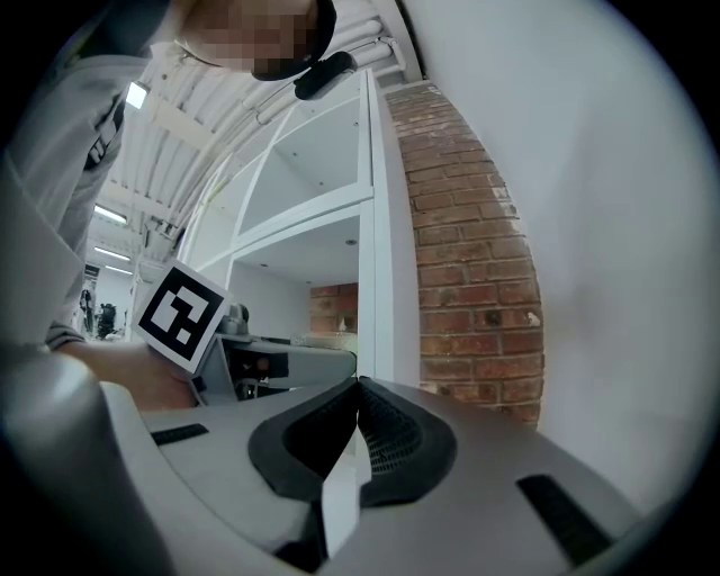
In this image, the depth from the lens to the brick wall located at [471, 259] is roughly 381 mm.
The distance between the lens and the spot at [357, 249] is 234 mm.
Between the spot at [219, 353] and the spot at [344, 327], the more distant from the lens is the spot at [344, 327].
